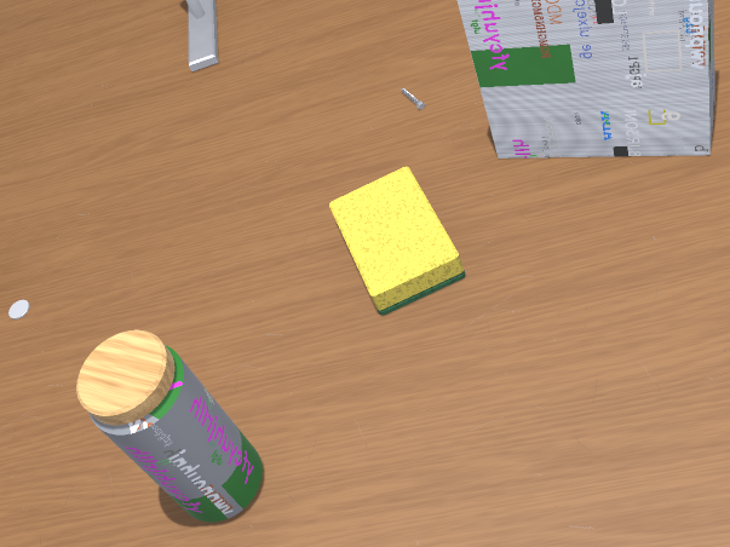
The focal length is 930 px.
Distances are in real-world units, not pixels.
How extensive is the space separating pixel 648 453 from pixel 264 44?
580 mm

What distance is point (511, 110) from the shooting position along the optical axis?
715mm

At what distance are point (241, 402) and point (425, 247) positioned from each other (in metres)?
0.178

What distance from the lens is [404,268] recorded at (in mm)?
684

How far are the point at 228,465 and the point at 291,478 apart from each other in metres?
0.059

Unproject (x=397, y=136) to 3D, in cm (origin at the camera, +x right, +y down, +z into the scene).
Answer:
(2.8, -11.9, 81.3)

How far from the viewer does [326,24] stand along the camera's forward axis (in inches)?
37.11

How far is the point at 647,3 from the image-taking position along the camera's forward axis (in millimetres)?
608

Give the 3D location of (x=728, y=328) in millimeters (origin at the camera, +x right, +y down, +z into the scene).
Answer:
(233, 35, 614)

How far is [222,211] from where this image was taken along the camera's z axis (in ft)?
2.693

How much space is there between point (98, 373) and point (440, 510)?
9.05 inches

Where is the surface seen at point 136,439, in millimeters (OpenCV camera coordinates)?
(-133, 97, 536)

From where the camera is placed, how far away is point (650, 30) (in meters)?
0.625

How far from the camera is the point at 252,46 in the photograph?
0.958 m

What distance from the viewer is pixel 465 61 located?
84.6 cm

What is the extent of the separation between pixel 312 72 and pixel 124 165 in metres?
0.206

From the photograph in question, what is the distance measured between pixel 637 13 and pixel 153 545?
0.481m

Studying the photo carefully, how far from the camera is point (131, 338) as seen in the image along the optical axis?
548mm
